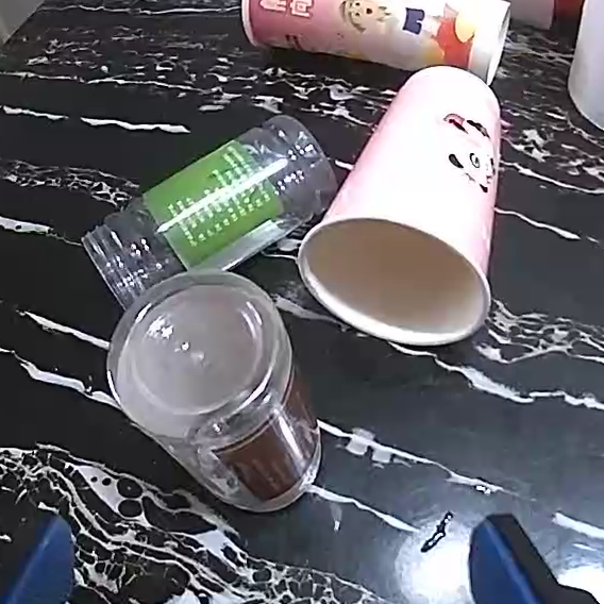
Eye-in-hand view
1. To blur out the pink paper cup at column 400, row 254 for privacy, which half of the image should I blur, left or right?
Right.
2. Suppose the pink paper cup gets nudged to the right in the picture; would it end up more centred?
No.
